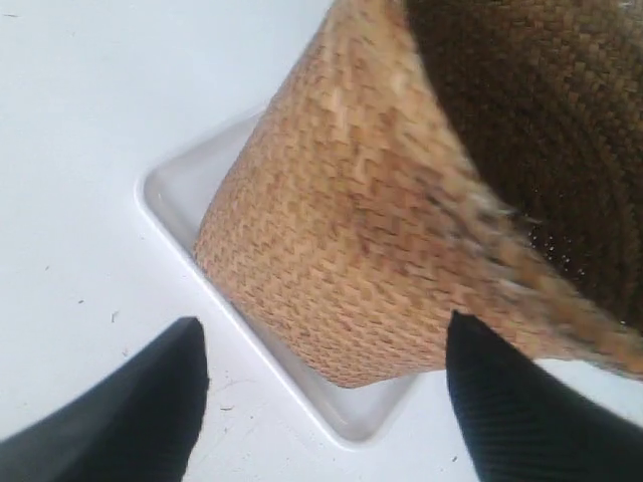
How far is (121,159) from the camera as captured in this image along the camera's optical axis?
37.1cm

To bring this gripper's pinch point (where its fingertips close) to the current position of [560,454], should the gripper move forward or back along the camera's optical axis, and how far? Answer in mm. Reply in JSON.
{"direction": "back", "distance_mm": 53}

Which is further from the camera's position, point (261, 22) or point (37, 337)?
point (261, 22)

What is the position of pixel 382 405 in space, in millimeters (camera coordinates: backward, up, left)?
(-375, -141, -47)

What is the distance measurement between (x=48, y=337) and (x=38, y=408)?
4.1 cm

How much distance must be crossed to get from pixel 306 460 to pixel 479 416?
0.27 m

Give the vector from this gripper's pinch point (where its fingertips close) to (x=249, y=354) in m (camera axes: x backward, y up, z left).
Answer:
(-0.225, -0.063, 0.050)

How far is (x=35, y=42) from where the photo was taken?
1.238 ft

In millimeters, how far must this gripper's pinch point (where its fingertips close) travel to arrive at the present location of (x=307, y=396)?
247

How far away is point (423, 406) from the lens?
39.0 centimetres

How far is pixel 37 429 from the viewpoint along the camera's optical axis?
2.92 inches

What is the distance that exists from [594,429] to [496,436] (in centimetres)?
2.3

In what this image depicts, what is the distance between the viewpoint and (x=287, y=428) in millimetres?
339

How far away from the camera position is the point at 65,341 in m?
0.31

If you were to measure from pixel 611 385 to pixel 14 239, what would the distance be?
54.9 cm

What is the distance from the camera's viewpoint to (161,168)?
0.38m

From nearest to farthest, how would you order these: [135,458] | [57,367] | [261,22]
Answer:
1. [135,458]
2. [57,367]
3. [261,22]

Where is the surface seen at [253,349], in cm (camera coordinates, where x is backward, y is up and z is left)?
(-34.6, -9.2, 4.6)

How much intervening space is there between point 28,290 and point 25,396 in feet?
0.21

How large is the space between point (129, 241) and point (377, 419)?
22.2 cm

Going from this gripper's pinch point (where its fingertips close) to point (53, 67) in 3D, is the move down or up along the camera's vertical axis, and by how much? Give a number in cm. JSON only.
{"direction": "up", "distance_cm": 14.6}

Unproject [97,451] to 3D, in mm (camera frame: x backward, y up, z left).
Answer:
(-68, -32, 30)

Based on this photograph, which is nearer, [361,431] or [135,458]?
[135,458]

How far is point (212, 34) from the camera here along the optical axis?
0.46 metres

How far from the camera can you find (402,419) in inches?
14.91

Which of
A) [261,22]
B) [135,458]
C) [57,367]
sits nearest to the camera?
[135,458]

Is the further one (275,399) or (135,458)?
(275,399)
